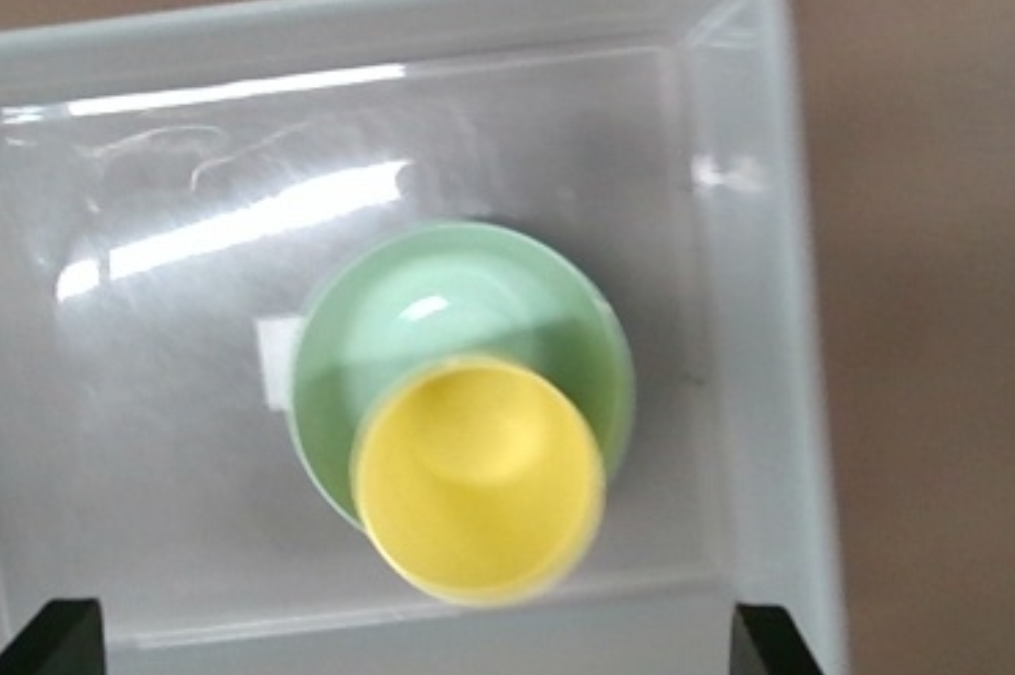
<question>What gripper opening do I need for the cup? Roughly is fine.</question>
<answer>8 cm.</answer>
<question>Depth of the cup from the viewer? Roughly is fine.</question>
<answer>36 cm.</answer>
